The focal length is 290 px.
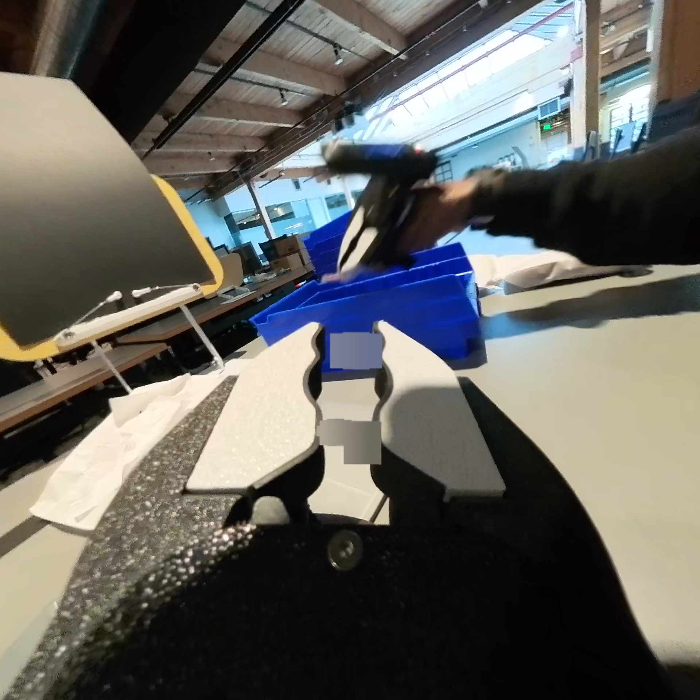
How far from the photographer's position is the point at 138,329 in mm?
2103

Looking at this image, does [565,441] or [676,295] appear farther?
[676,295]

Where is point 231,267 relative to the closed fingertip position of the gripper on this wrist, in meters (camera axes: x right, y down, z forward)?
(-0.806, -0.553, 1.855)

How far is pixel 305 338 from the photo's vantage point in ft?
0.368

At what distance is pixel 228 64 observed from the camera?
3471 mm

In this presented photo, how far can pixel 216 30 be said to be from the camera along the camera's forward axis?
1.979 meters

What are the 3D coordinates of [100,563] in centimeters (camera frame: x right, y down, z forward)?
(-4.3, 3.7, 5.1)

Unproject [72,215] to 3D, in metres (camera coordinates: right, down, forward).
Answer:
(-0.425, -0.206, 0.449)

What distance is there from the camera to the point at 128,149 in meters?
0.523

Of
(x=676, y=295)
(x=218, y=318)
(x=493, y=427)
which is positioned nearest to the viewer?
(x=493, y=427)

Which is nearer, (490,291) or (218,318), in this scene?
(490,291)

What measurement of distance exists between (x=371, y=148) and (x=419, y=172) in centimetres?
5.9

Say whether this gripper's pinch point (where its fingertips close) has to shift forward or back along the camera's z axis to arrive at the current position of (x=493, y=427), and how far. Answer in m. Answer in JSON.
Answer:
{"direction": "back", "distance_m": 0.066}

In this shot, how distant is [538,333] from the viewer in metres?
0.345

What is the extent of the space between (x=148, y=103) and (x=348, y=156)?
11.574 ft

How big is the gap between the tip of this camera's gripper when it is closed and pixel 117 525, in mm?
107

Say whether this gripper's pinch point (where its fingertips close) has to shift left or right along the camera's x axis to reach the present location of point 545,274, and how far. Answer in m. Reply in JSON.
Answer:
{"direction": "right", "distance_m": 0.300}

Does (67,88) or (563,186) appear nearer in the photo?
(563,186)

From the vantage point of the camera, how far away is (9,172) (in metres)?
0.421

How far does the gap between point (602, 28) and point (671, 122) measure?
20.022 ft

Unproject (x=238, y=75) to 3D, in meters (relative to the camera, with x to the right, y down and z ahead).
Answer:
(-1.648, -4.051, 4.331)

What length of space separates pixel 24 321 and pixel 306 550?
1.810 feet

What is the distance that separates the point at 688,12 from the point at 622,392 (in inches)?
62.50

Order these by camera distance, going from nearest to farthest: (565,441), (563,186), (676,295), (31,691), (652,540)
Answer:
(31,691)
(652,540)
(565,441)
(563,186)
(676,295)

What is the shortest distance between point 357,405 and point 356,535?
0.891 feet

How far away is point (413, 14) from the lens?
4.344 meters

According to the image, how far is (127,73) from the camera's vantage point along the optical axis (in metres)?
2.526
